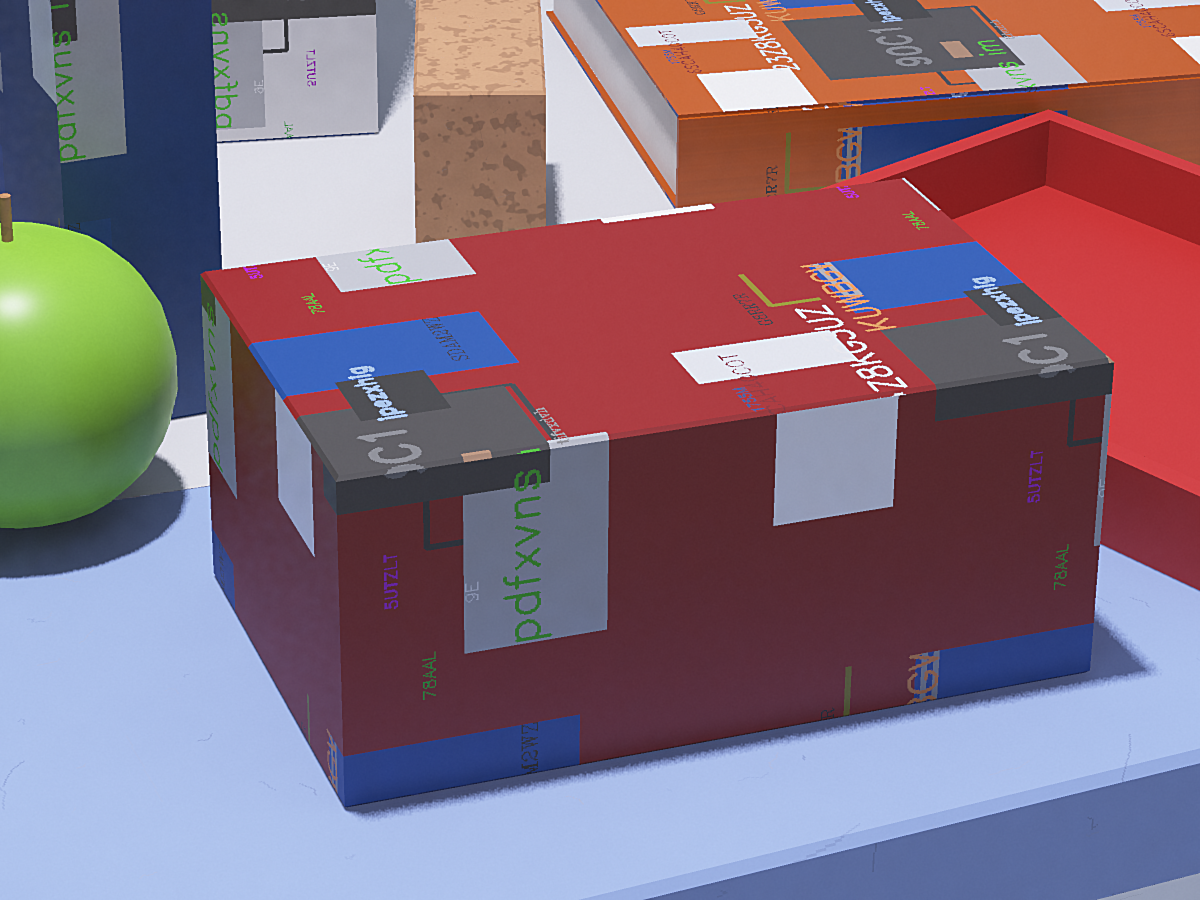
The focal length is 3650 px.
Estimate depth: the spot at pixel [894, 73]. 97.2cm
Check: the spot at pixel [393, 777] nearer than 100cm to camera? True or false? true
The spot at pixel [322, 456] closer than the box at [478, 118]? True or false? true
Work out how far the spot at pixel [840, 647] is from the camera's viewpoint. 71.7cm
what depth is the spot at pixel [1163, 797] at 71.5cm
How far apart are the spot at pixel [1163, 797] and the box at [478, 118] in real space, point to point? 26.3cm
